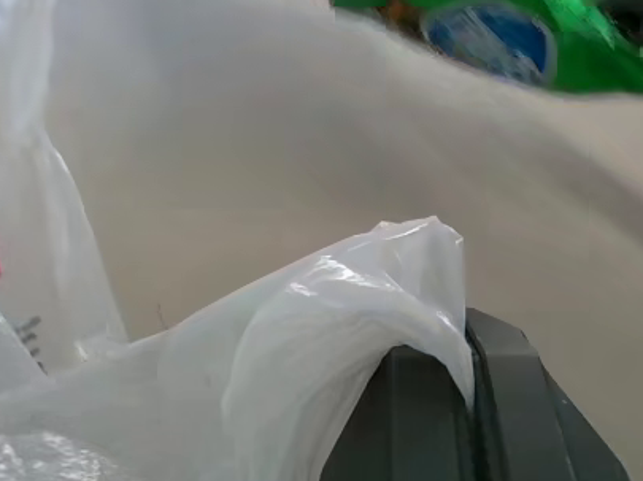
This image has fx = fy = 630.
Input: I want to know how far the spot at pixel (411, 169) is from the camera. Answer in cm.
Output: 32.7cm
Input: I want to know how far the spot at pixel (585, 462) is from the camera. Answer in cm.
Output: 6.1cm
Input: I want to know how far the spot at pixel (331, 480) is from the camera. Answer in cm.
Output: 6.4cm
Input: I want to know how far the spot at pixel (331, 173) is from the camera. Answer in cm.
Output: 30.0cm
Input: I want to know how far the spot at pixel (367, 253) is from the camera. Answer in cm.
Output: 8.2cm
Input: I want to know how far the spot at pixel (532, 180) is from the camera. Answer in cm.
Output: 36.3cm
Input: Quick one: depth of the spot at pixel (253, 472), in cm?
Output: 8.5cm
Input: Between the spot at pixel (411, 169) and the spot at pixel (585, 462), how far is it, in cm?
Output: 27.3cm
